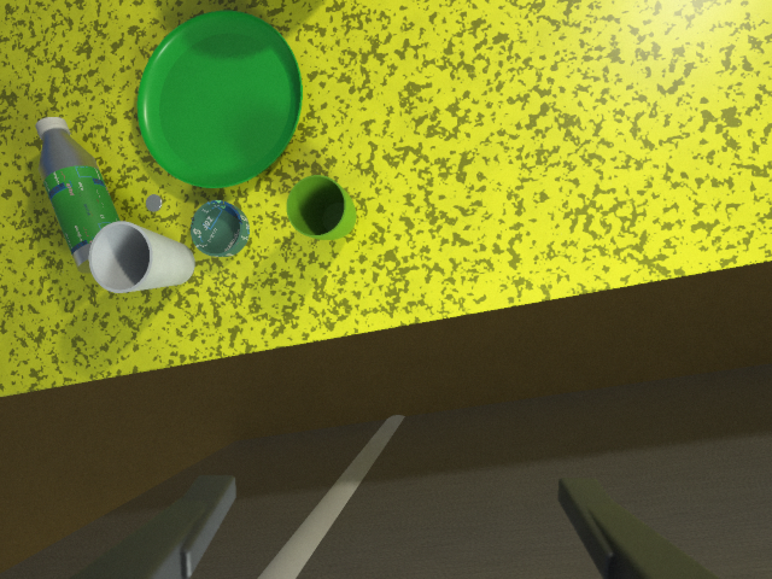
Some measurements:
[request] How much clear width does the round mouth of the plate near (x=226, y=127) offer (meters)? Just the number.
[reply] 0.186
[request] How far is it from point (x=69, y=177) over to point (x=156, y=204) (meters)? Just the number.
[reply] 0.085
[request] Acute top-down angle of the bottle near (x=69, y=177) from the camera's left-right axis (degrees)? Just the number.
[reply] 65
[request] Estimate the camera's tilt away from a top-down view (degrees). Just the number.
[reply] 11
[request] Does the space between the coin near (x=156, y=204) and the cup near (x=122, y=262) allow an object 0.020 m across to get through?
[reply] yes
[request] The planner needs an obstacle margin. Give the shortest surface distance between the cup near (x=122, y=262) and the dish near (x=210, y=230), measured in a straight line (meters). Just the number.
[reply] 0.013
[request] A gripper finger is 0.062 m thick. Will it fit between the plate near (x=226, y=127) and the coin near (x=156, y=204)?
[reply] no
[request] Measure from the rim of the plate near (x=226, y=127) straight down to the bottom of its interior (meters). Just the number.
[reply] 0.013
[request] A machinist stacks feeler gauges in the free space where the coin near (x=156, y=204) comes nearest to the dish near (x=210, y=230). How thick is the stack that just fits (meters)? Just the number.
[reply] 0.053
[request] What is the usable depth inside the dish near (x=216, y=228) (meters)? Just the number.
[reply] 0.015
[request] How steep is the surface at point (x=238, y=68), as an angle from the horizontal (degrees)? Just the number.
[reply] 0
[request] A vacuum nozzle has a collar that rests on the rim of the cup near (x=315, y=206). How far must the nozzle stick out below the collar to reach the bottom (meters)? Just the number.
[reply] 0.073
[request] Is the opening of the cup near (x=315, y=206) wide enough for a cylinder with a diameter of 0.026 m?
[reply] yes
